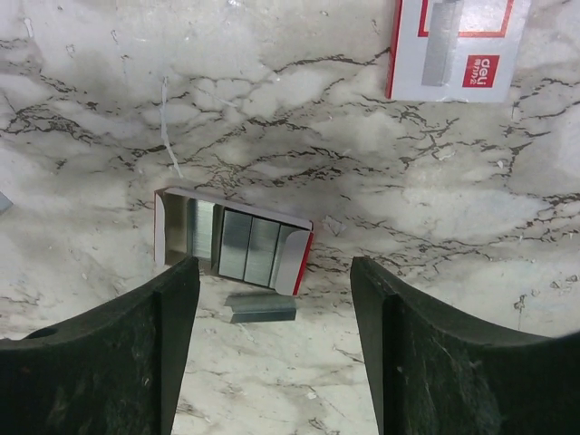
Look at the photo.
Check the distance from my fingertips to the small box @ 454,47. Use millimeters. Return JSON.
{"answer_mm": 101}
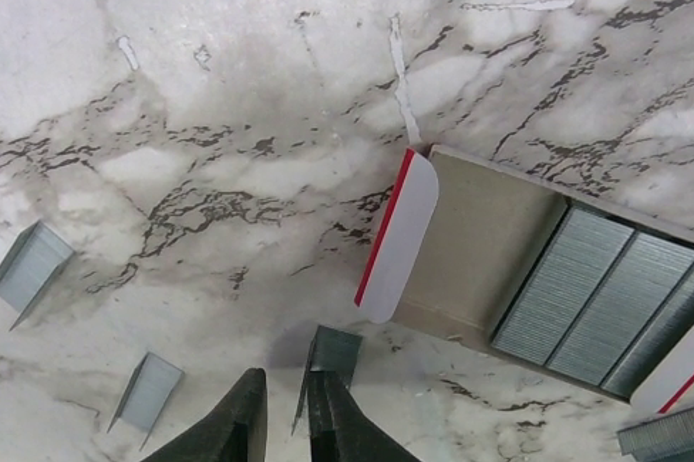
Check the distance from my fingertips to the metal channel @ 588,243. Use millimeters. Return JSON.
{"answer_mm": 79}
